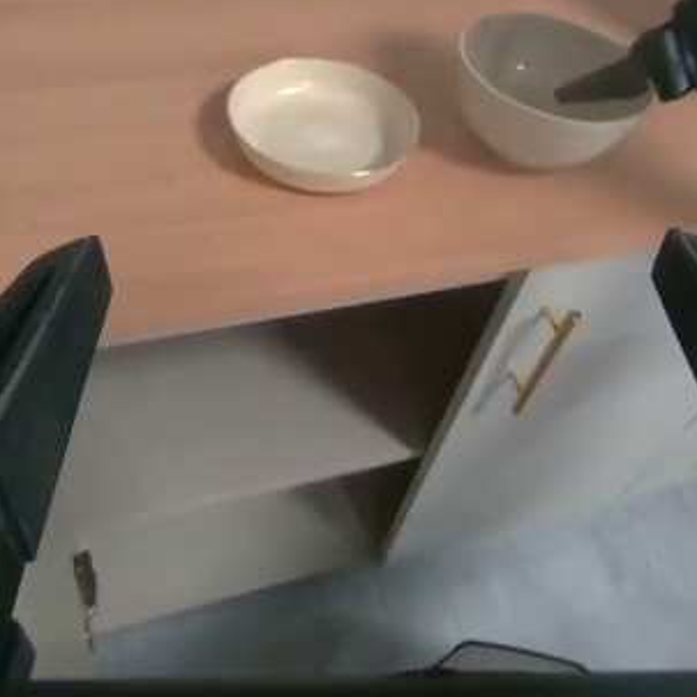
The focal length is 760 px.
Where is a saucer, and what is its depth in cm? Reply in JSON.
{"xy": [324, 121], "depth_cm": 58.3}
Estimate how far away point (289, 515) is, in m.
1.063
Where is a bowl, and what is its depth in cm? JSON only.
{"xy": [541, 84], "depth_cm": 61.2}
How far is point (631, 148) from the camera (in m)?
0.631
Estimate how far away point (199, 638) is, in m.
1.063
